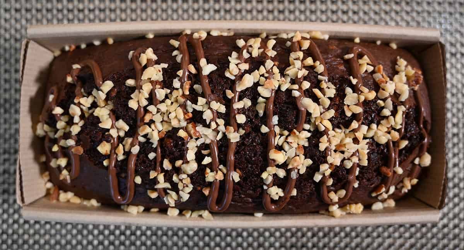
Which is farther out, the cardboard box at pixel 87,34 or the spot at pixel 108,12? Reply in plain English.
Between the cardboard box at pixel 87,34 and the spot at pixel 108,12, the more distant from the lens is the spot at pixel 108,12.
Which is farther out, the spot at pixel 140,127 or the spot at pixel 289,15? Reply in plain English.
Between the spot at pixel 140,127 and the spot at pixel 289,15, the more distant from the lens is the spot at pixel 289,15.
What distance is the chocolate loaf cake at pixel 236,122 from the camera at? Reply in plain English.
From the viewpoint of this photo, the chocolate loaf cake at pixel 236,122 is 8.5 inches away.
How far is the spot at pixel 48,173 from where the picture was taken? Reply in plain English.
Measured from the camera, the spot at pixel 48,173 is 9.7 inches away.
What's the spatial distance between the cardboard box at pixel 87,34 and the spot at pixel 289,15? Reply in plain English.
distance from the cardboard box at pixel 87,34 to the spot at pixel 289,15 is roughly 4.5 inches
